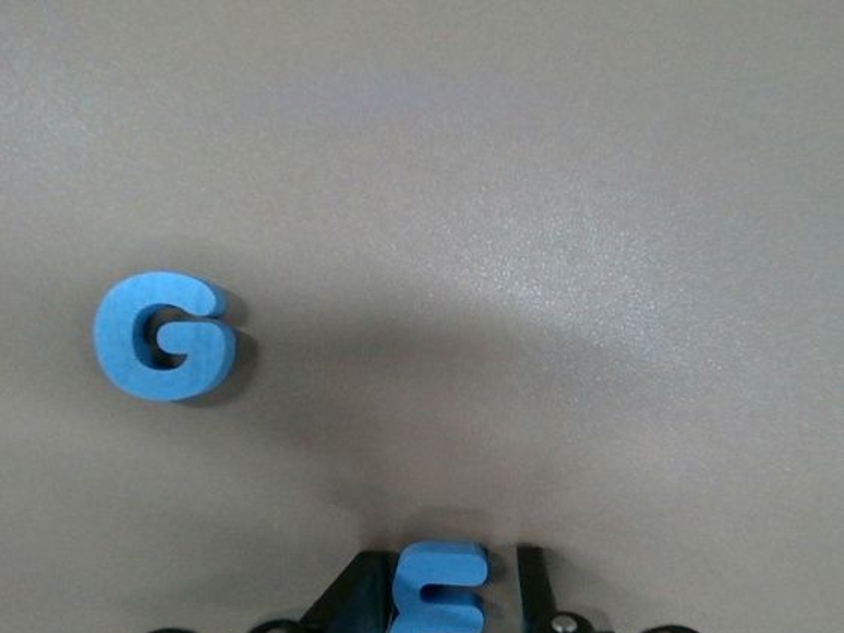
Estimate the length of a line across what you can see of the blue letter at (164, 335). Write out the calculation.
True size ≈ 3.1 cm
Edge pixels: (96, 352), (221, 322)
Size in the image = √((221 - 96)² + (352 - 322)²) = 129 px
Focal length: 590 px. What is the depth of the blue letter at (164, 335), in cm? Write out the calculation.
Distance = focal length × true size / size in the image = 590 × 3.1 / 129 = 14.2 cm
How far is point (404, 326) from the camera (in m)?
0.15
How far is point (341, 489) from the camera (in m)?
0.15
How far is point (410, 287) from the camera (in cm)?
14.8
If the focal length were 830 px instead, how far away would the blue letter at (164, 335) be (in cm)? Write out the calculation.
Distance = focal length × true size / size in the image = 830 × 3.1 / 129 = 19.9 cm
